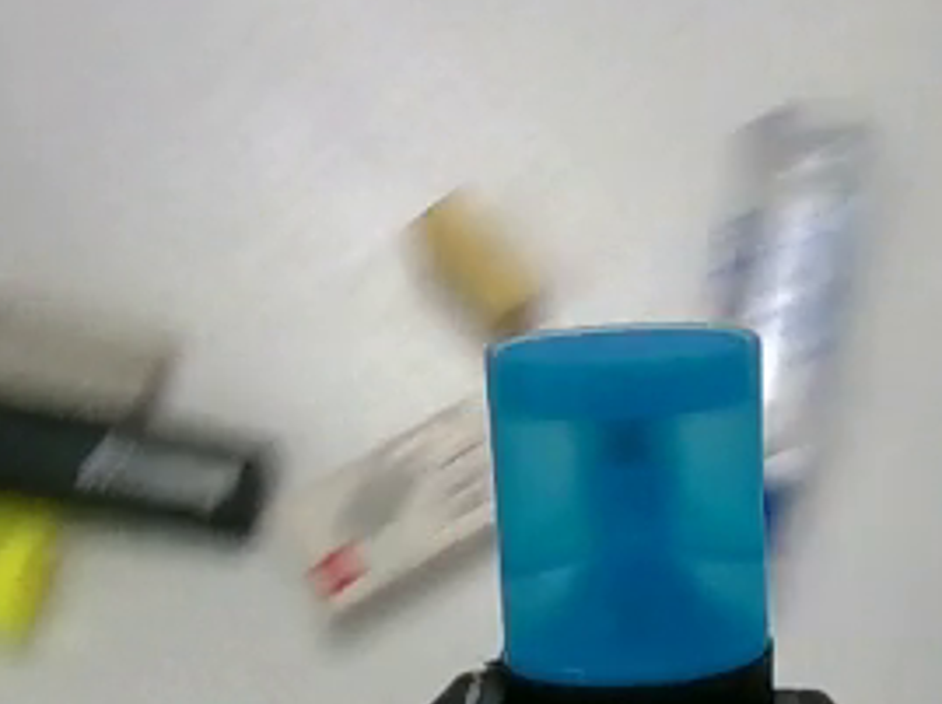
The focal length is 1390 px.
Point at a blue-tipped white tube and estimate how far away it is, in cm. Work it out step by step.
Pixel: (793, 313)
Edge pixels: (713, 311), (844, 338)
Span in the image = √((844 − 713)² + (338 − 311)²) = 134 px
Real span ≈ 3.3 cm
Depth = focal length × real span / span in the image = 1390 × 3.3 / 134 = 34.2 cm
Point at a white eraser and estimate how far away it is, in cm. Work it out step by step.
Pixel: (397, 509)
Edge pixels: (374, 454), (432, 563)
Span in the image = √((432 − 374)² + (563 − 454)²) = 123 px
Real span ≈ 2.8 cm
Depth = focal length × real span / span in the image = 1390 × 2.8 / 123 = 31.6 cm
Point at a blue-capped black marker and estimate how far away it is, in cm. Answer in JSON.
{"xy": [635, 702], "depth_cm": 12.6}
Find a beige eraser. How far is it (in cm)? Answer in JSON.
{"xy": [471, 264], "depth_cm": 32.1}
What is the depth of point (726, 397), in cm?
12.5
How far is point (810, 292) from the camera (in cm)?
34.4
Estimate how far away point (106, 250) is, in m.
0.339
